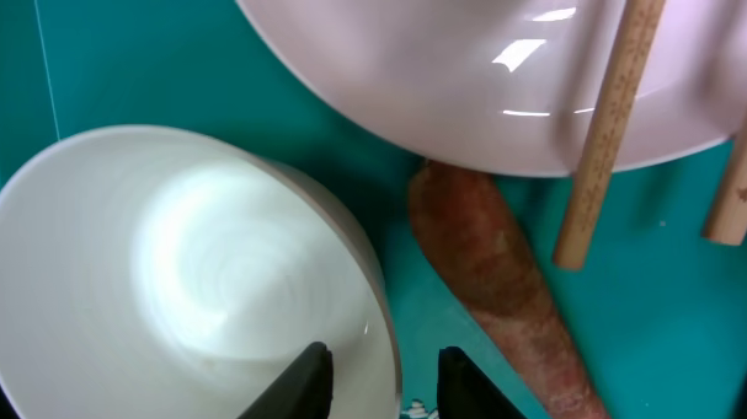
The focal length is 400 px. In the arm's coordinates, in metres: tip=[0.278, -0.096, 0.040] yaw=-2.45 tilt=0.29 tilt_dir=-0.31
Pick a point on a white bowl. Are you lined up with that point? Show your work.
White bowl: at (183, 259)
Spot straight below the gripper: (404, 290)
Gap right in the picture: about -0.075 m
Gap up in the picture: about 0.011 m
Picture right, in the arm's axes = (cos(yaw), sin(yaw)) = (cos(-2.45), sin(-2.45)) = (-0.770, -0.638)
Picture up, in the arm's axes = (-sin(yaw), cos(yaw)) = (0.638, -0.770)
Move = gap right * picture right + gap up * picture up = -0.075 * (-0.770, -0.638) + 0.011 * (0.638, -0.770) = (0.065, 0.039) m
Target = tip + move = (0.278, -0.096) + (0.065, 0.039) = (0.343, -0.057) m
Length of the move = sqrt(0.065^2 + 0.039^2) = 0.076 m
Lined up (within 0.02 m)? 0.076 >= 0.02, so no
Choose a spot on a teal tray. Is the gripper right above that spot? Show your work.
Teal tray: at (105, 62)
Spot straight below the gripper: (404, 290)
Gap right in the picture: about -0.108 m
Gap up in the picture: about 0.078 m
Picture right, in the arm's axes = (cos(yaw), sin(yaw)) = (cos(-2.45), sin(-2.45)) = (-0.770, -0.638)
Picture up, in the arm's axes = (-sin(yaw), cos(yaw)) = (0.638, -0.770)
Move = gap right * picture right + gap up * picture up = -0.108 * (-0.770, -0.638) + 0.078 * (0.638, -0.770) = (0.133, 0.009) m
Target = tip + move = (0.278, -0.096) + (0.133, 0.009) = (0.411, -0.087) m
Length of the move = sqrt(0.133^2 + 0.009^2) = 0.133 m
Lined up (within 0.02 m)? 0.133 >= 0.02, so no
